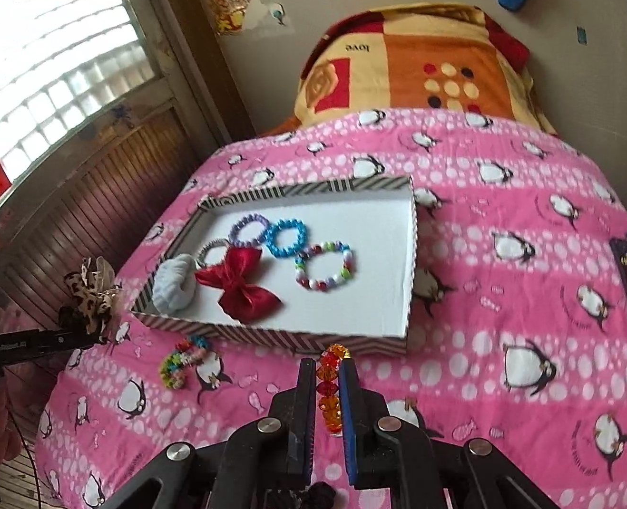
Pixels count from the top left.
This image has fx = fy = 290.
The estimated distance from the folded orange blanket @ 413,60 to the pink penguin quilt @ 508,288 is 524 mm.
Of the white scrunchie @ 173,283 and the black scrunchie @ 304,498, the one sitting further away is the white scrunchie.
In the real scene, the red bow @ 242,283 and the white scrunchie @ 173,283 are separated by 87 mm, point to point.
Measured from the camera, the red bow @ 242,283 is 320 mm away.
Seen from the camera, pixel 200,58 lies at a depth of 690 mm.
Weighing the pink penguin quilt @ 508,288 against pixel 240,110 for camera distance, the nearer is the pink penguin quilt @ 508,288.
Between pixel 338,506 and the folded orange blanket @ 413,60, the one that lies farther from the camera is the folded orange blanket @ 413,60.
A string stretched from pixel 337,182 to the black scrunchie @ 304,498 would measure 356 mm.
